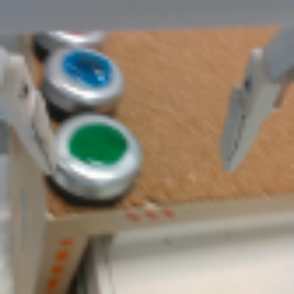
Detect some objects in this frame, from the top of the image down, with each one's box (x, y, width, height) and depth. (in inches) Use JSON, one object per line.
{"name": "round silver button", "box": [35, 32, 70, 20], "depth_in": 13.4}
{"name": "round silver button", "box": [42, 49, 80, 63], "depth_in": 11.8}
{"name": "round silver button", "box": [52, 116, 92, 87], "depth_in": 10.2}

